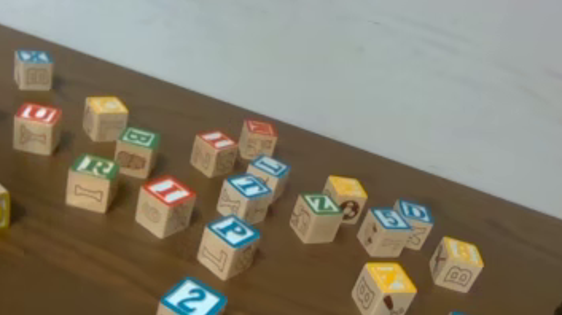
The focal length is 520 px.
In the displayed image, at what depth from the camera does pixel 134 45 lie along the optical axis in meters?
0.622

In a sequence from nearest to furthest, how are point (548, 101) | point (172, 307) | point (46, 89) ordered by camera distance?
point (172, 307) → point (46, 89) → point (548, 101)

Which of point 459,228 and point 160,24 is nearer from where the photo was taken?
point 459,228

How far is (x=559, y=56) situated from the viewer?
54.3cm

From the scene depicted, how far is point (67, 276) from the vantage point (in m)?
0.318

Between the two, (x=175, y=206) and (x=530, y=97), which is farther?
(x=530, y=97)

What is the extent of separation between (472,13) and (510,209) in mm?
228

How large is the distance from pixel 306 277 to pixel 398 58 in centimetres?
29.3

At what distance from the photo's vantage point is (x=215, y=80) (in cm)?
62.2

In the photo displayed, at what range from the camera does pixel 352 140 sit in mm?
621

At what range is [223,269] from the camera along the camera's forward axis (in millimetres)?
353

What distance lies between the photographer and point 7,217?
1.109ft

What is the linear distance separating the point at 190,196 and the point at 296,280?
0.100 metres

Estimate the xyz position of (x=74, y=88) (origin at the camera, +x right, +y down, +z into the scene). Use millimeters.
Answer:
(-217, -72, 545)

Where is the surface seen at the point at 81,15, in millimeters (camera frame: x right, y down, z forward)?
(-235, -168, 619)

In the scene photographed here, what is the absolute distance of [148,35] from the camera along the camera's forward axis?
61.4 centimetres

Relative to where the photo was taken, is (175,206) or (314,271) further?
(314,271)

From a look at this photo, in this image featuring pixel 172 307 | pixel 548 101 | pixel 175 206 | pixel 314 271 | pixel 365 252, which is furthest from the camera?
pixel 548 101

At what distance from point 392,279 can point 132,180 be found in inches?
8.78

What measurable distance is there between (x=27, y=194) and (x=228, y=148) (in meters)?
0.169

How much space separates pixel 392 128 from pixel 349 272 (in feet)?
0.811

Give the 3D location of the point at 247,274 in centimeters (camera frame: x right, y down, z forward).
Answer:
(-2.4, 8.5, 37.0)

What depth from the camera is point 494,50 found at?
1.812 ft
